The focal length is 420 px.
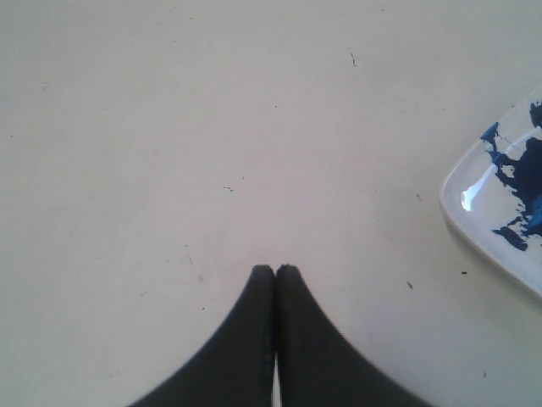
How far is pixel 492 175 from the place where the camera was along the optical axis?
32.1 centimetres

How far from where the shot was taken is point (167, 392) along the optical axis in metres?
0.062

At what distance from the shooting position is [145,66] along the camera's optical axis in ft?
1.562

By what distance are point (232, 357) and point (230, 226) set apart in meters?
0.231

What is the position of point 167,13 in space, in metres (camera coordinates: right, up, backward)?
(-0.140, 0.233, -0.572)

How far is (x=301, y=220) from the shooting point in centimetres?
30.4

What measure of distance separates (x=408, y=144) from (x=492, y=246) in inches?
4.71

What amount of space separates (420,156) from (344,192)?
0.079 m

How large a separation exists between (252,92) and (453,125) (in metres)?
0.194

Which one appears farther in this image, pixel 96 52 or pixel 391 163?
pixel 96 52

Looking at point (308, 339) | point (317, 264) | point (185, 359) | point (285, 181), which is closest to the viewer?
point (308, 339)

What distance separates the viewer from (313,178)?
335 millimetres

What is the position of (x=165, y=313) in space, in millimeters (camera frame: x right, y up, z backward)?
(-64, -79, -256)

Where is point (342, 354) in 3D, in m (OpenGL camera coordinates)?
(0.013, -0.030, -0.075)

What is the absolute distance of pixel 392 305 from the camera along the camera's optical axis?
25.5 cm

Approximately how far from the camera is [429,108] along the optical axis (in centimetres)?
39.8

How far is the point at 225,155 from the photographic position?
1.178 feet

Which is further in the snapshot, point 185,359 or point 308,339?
point 185,359

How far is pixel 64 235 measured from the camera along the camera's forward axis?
0.994 ft

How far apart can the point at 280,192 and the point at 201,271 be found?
89mm

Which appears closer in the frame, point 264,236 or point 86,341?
point 86,341

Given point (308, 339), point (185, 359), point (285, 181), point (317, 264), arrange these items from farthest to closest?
point (285, 181) > point (317, 264) > point (185, 359) > point (308, 339)

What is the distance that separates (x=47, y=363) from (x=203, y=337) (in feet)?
0.288
